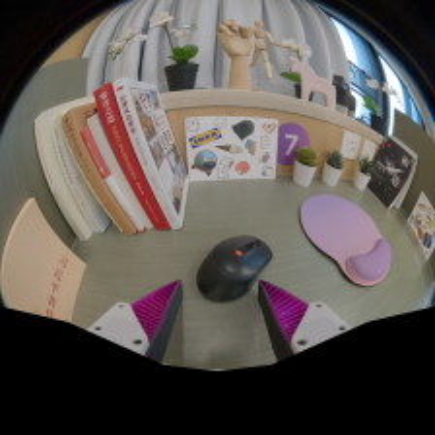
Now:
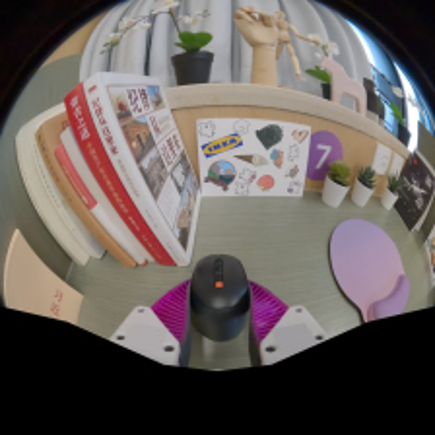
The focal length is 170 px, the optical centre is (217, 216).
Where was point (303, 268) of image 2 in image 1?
[277, 228]
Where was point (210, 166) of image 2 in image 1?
[196, 155]
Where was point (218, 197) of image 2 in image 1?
[203, 181]
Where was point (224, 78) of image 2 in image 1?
[207, 84]
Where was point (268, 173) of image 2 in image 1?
[244, 160]
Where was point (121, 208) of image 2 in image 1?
[131, 176]
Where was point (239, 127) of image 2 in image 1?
[219, 123]
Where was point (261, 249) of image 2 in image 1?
[240, 215]
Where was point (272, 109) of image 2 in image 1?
[245, 108]
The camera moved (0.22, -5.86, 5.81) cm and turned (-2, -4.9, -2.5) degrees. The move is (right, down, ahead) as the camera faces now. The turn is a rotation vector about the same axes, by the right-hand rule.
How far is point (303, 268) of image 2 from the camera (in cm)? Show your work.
Match in image 1: (277, 228)
Lens distortion: too large to triangulate
Depth by eye ~ 21.1 cm
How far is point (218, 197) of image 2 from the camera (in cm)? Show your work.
Match in image 1: (203, 181)
Lens distortion: small
Without the rotation = (203, 181) rotated by (2, 4.9, 2.5) degrees = (219, 175)
Shift in y = 175 - 197 = -22 px
Pixels from centre = 175 - 216 = -41 px
Depth = (focal length * move down - pixels from centre * move ahead) / shift = (170 * (-5.86) - (-41) * 5.81) / (-22) = (-996.2 - (-238.21)) / (-22) = -757.99 / (-22) = 34.5 cm
